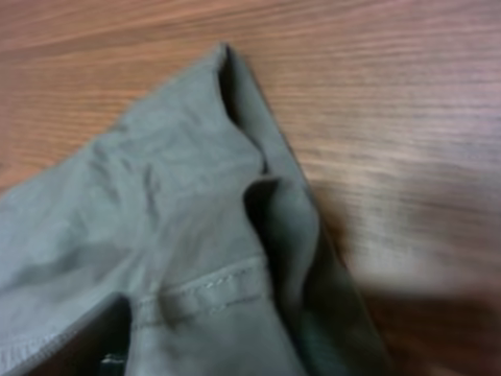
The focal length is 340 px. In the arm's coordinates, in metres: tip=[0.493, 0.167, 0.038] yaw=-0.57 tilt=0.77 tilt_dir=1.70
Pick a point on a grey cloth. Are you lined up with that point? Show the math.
Grey cloth: at (166, 224)
Going straight down, the gripper lands at: (271, 287)
Gap right in the picture ≈ -0.044 m
Gap up in the picture ≈ 0.026 m
Picture right, in the arm's axes = (cos(yaw), sin(yaw)) = (cos(-0.57), sin(-0.57)) = (0.842, -0.540)
Picture up, in the arm's axes = (-sin(yaw), cos(yaw)) = (0.540, 0.842)
Move = gap right * picture right + gap up * picture up = -0.044 * (0.842, -0.540) + 0.026 * (0.540, 0.842) = (-0.023, 0.046) m
Goal = tip + move = (0.493, 0.167) + (-0.023, 0.046) = (0.470, 0.213) m
Distance to move = sqrt((-0.023)^2 + 0.046^2) = 0.051 m
Lined up (within 0.02 m)? 0.051 >= 0.02, so no
